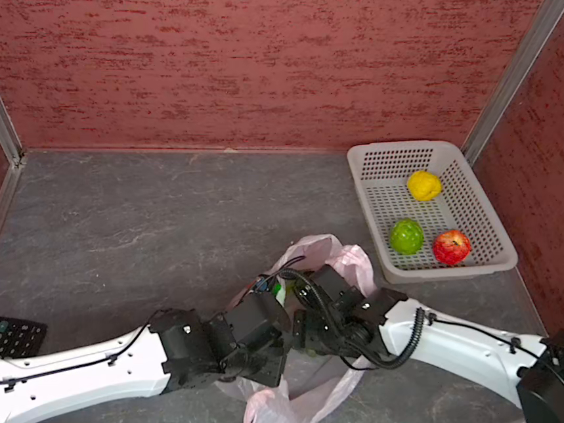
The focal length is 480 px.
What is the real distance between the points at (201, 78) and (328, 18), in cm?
30.5
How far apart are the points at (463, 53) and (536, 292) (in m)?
0.543
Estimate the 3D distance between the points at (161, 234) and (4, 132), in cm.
49.5
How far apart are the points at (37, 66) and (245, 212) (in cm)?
58.2
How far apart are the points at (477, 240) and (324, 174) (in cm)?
37.4
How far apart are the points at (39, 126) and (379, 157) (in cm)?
85.1
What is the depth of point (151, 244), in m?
1.059
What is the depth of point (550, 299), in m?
0.982
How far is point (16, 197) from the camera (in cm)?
114.5
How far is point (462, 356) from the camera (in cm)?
53.1
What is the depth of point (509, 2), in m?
0.969
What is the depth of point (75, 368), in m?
0.467
